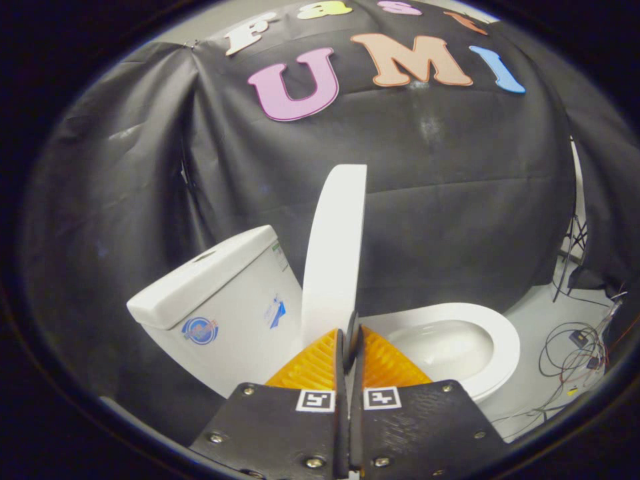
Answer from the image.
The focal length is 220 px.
please estimate depth for point (430, 310)
Measure in mm. Number only.

416

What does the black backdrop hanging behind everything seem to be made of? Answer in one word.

Fabric

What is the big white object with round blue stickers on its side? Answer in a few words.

A toilet

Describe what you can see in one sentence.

A white toilet with its lid raised stands in front of a black backdrop with colorful letters on it, with the gripper's orange fingers in the foreground.

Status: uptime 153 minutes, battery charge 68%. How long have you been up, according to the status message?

I have been up for 153 minutes.

Which one is less deep in the scene, the tank at (220, 293) or point (328, 282)?

point (328, 282)

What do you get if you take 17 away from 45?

Taking 17 away from 45 leaves 28.

Please determine whether point (401, 175) is closer to the camera than point (306, 201). Return a boolean.

True

